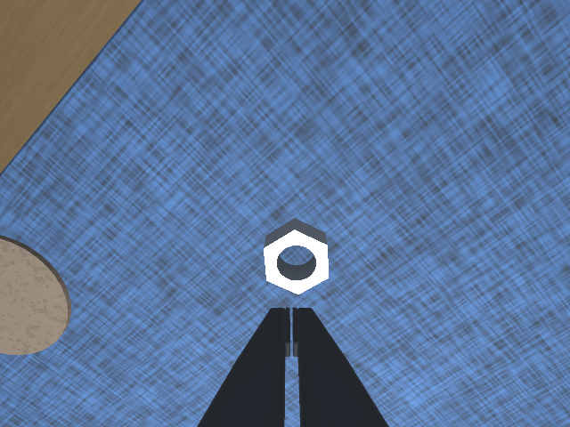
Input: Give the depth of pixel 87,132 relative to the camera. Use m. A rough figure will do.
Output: 0.21 meters.
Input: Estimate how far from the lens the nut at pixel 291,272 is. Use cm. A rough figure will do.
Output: 23 centimeters.
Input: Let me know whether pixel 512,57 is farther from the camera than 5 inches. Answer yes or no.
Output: Yes.
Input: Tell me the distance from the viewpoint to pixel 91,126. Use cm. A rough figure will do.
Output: 21 centimeters.
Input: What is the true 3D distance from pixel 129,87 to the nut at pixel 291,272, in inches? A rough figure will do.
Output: 6 inches.
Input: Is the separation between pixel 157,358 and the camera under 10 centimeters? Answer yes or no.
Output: No.
